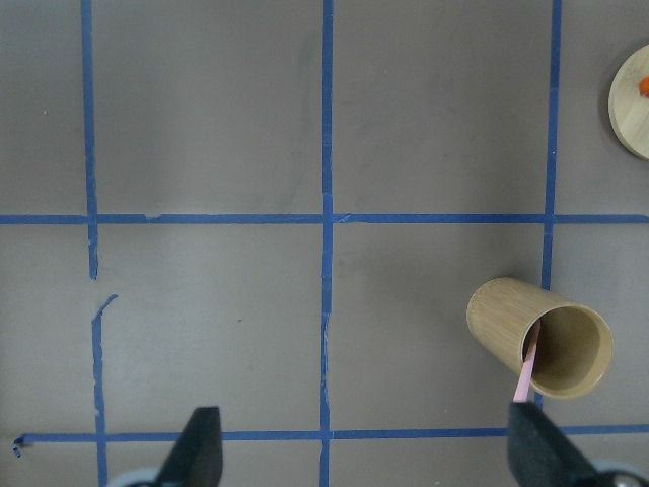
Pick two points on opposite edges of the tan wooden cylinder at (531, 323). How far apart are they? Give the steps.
Actual size ≈ 13.9 cm
Edge pixels: (483, 285), (600, 378)
Size in pixels = √((600 - 483)² + (378 - 285)²) = 149 px
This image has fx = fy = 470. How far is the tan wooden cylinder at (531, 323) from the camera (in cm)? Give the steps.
Distance = focal length × actual size / size in pixels = 470 × 13.9 / 149 = 43.8 cm
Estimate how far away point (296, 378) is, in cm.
50.9
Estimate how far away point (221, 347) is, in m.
0.50
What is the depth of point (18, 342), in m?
0.49
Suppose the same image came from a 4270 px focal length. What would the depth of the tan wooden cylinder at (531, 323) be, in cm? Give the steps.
Distance = focal length × actual size / size in pixels = 4270 × 13.9 / 149 = 398.3 cm
